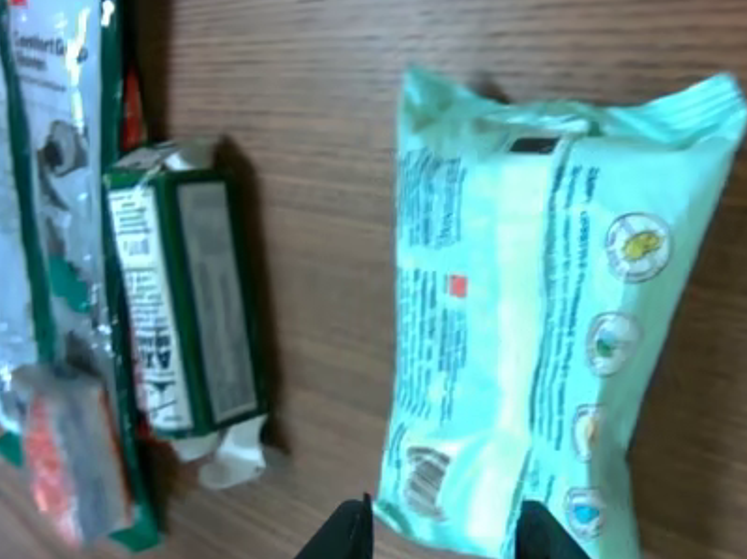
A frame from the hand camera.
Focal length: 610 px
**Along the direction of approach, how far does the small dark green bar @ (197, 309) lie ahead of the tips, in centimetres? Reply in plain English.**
To be level with the small dark green bar @ (197, 309), the gripper must still advance 11.3 cm.

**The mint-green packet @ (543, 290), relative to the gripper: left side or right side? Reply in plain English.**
The side of the gripper that the mint-green packet @ (543, 290) is on is the right.

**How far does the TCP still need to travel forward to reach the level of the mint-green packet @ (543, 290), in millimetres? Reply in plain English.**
Along the tool axis, the mint-green packet @ (543, 290) sits beyond the tool tip by 44 mm.

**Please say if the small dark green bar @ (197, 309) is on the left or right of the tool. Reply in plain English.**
Relative to the gripper, the small dark green bar @ (197, 309) is on the left.

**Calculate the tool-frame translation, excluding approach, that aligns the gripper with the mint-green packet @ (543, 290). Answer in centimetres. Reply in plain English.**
To center the mint-green packet @ (543, 290) on the tool axis, the gripper moves 2.1 cm to the right and 2.2 cm up.

